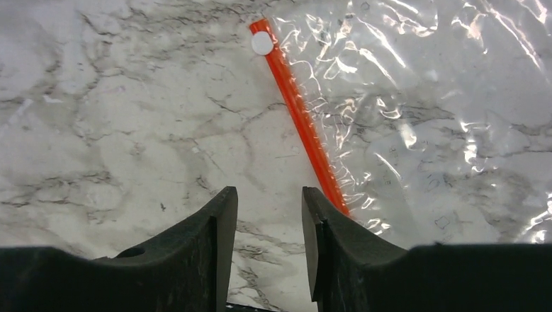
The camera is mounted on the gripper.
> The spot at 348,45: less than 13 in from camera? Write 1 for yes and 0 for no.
1
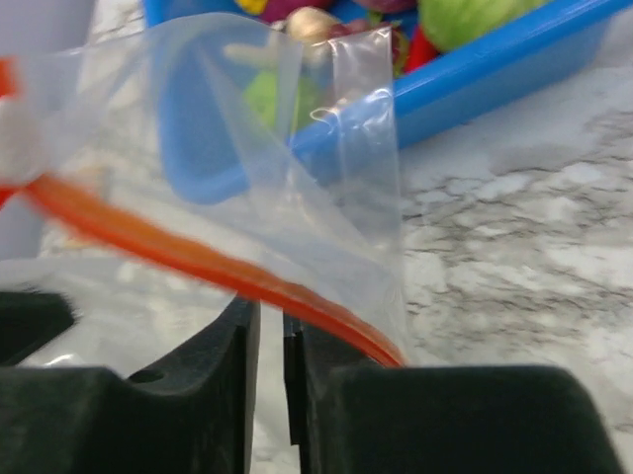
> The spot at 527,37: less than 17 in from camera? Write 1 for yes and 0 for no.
1
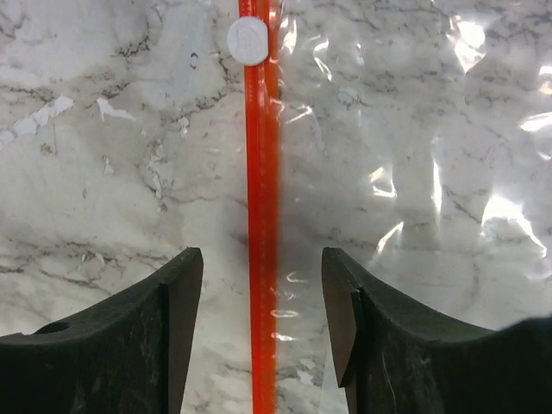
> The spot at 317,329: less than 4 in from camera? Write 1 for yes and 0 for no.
0
